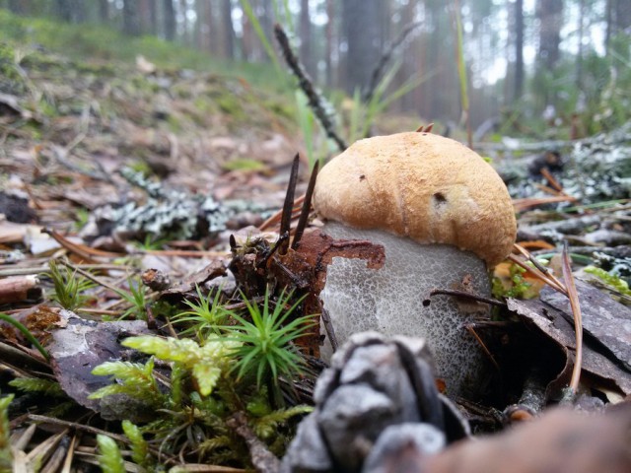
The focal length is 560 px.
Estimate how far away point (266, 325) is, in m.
0.15
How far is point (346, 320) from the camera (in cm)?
16.8
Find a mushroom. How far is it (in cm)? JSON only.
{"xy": [418, 244], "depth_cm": 16.8}
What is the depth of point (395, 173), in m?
0.16
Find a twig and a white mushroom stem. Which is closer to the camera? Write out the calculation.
Twig: pixel (90, 430), depth ≈ 14.3 cm
White mushroom stem: pixel (407, 297), depth ≈ 16.9 cm
Comparison: 14.3 < 16.9
Closer to the camera: twig
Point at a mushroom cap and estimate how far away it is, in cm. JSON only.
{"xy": [420, 193], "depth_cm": 16.0}
